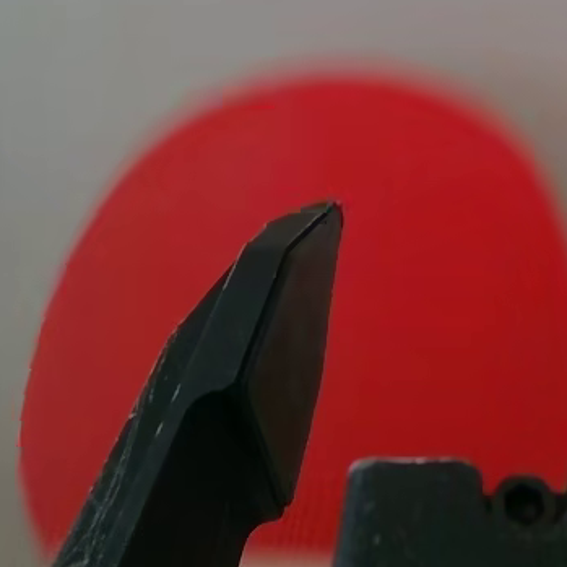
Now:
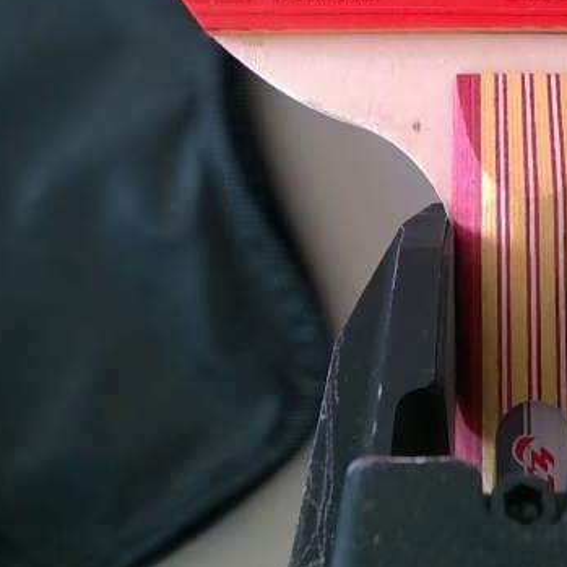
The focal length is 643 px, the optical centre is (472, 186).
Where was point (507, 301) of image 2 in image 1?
out of view
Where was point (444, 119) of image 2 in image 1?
out of view
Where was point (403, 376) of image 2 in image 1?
on the gripper
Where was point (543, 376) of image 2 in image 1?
out of view
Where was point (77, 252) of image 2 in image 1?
out of view
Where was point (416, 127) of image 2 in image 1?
out of view
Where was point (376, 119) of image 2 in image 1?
out of view
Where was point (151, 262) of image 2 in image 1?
out of view
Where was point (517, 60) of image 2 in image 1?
out of view
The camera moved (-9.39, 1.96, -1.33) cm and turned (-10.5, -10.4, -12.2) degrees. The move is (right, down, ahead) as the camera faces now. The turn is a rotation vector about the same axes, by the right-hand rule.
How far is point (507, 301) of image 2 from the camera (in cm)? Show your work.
Same point in image 1: out of view, so can't triangulate
Depth by eye: about 10.6 cm
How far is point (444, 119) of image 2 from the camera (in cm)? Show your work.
Same point in image 1: out of view, so can't triangulate
Depth by eye: about 11.1 cm
